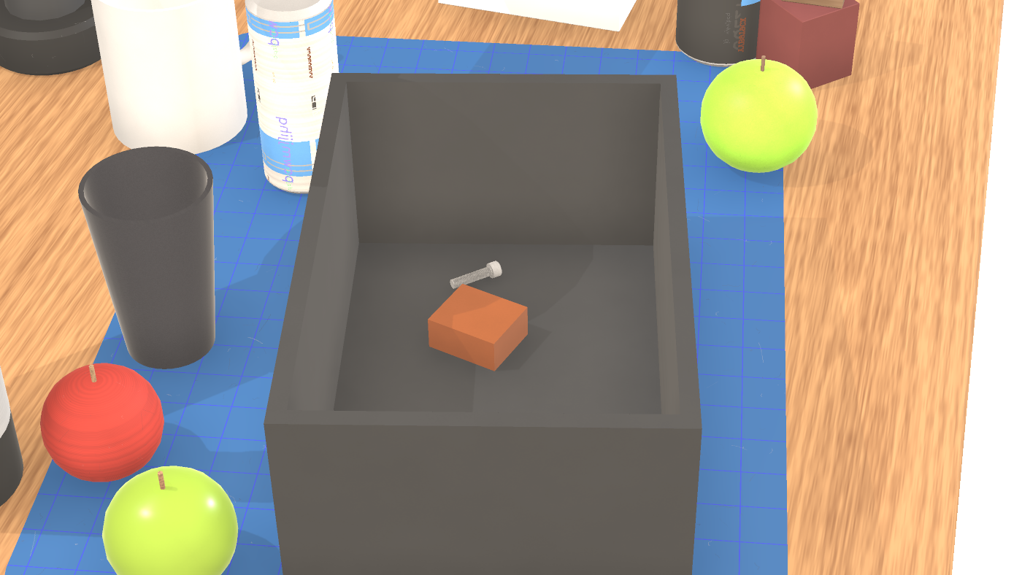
The camera is separated from the bolt near x=478, y=274 by 112.4 centimetres.
As far as I can tell, the can near x=291, y=83 is 115.0 centimetres from the camera.
Relative to the camera, point x=440, y=66 sits at a depth of 132.5 centimetres.
The distance separating the bolt near x=478, y=274 and the block near x=478, y=327 is roughly 6.7 centimetres.
The image puts the block near x=478, y=327 at a depth of 106.4 centimetres.
Seen from the camera, point x=491, y=184 lies at a depth of 113.0 centimetres.
